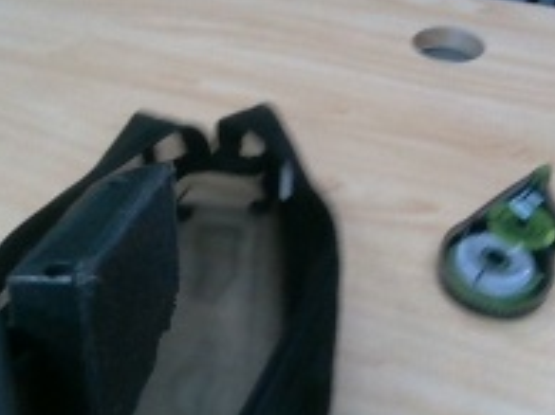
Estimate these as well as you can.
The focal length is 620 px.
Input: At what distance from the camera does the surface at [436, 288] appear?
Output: 0.272 m
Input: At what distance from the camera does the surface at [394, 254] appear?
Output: 0.286 m
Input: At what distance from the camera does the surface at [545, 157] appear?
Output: 0.331 m
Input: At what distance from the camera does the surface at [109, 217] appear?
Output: 0.080 m
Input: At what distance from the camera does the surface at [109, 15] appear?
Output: 0.465 m
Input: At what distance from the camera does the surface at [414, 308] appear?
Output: 0.264 m
